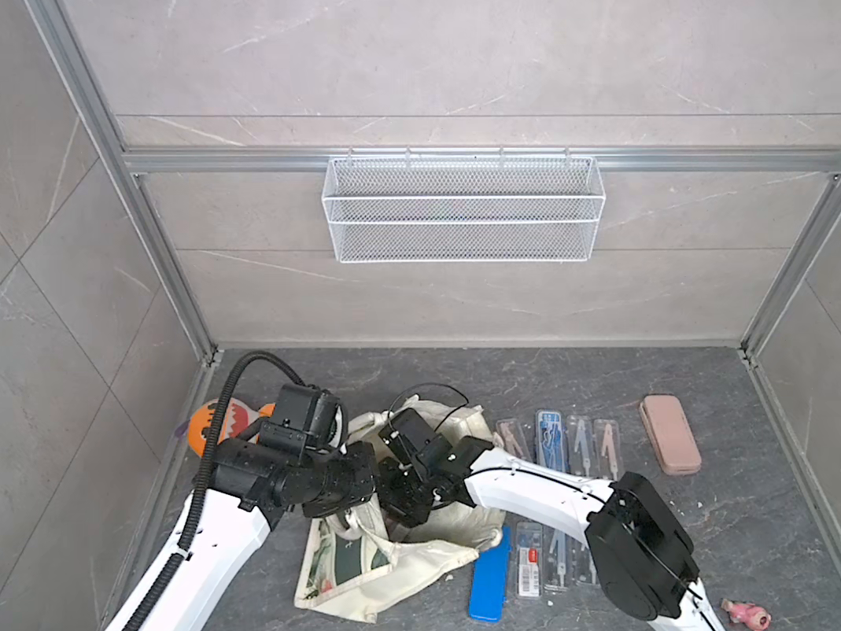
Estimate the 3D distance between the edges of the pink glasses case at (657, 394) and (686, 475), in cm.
16.5
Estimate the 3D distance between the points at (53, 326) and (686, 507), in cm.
102.1
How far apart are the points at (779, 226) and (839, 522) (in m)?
0.546
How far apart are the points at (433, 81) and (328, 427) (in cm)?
57.0
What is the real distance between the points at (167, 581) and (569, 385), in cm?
87.0
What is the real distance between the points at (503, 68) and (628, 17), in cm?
18.0
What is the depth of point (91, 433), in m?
0.880
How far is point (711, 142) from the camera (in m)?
0.931
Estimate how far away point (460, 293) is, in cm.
116.8
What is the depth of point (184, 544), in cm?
46.3
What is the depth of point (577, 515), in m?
0.586
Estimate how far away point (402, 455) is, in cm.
77.7
